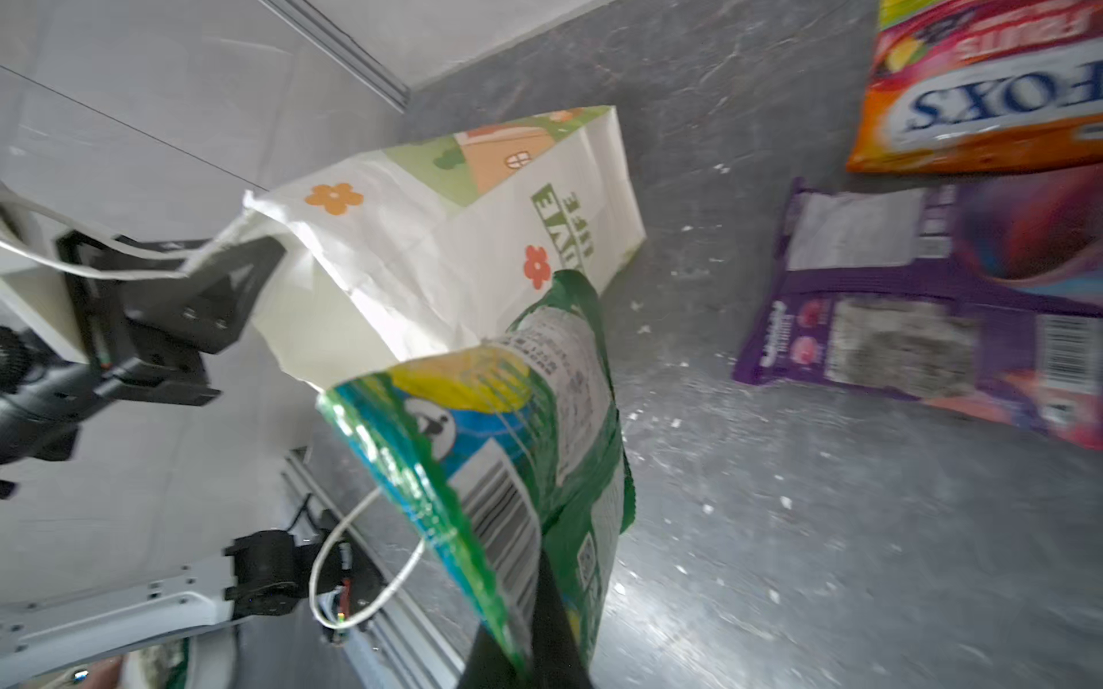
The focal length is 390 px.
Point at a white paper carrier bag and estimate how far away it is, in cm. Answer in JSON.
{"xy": [427, 235], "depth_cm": 20.2}
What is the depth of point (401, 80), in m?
0.744
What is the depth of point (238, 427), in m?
0.712
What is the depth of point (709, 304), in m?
0.317
